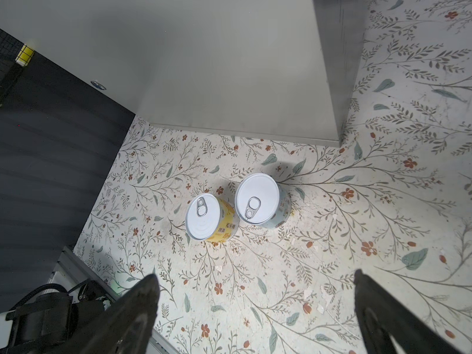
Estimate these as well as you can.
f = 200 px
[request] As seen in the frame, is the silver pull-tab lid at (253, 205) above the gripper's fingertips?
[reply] yes
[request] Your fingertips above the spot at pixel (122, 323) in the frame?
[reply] yes
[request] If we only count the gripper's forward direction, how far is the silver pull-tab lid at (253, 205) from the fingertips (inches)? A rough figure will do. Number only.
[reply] 7
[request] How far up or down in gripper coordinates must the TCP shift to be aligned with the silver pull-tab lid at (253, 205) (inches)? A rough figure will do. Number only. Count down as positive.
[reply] 4
